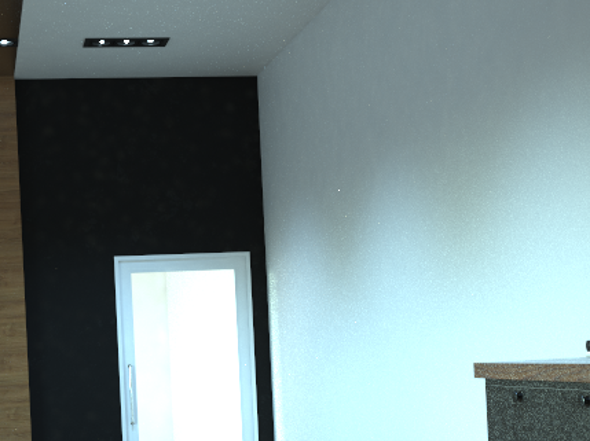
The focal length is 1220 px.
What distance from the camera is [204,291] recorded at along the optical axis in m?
10.7

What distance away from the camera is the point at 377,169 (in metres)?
7.86

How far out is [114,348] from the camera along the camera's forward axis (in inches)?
408

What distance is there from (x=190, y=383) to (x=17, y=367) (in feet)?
5.00

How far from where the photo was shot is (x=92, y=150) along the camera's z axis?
10.5 meters

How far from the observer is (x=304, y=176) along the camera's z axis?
9517 mm

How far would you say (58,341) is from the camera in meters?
10.3

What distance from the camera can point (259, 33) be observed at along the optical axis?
9.52 m

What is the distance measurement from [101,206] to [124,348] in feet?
4.07

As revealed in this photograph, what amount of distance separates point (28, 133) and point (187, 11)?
2336 millimetres

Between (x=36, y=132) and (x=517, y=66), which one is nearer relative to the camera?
(x=517, y=66)

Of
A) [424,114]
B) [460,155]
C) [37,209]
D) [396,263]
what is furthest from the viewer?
[37,209]

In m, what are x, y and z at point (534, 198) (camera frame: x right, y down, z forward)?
(1.08, -0.09, 5.74)

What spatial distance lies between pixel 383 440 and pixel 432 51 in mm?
2494

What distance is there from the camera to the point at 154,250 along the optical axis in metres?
10.6

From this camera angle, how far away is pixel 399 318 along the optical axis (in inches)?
295

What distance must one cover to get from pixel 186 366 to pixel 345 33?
3.51 meters

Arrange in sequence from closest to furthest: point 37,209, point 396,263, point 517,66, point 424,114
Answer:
point 517,66 < point 424,114 < point 396,263 < point 37,209

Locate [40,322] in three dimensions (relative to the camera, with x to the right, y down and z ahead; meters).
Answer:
(-2.17, 0.86, 10.24)

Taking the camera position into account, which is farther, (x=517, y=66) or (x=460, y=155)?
(x=460, y=155)

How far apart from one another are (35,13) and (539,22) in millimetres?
4067

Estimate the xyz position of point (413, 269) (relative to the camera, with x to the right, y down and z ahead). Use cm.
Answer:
(69, 29, 726)
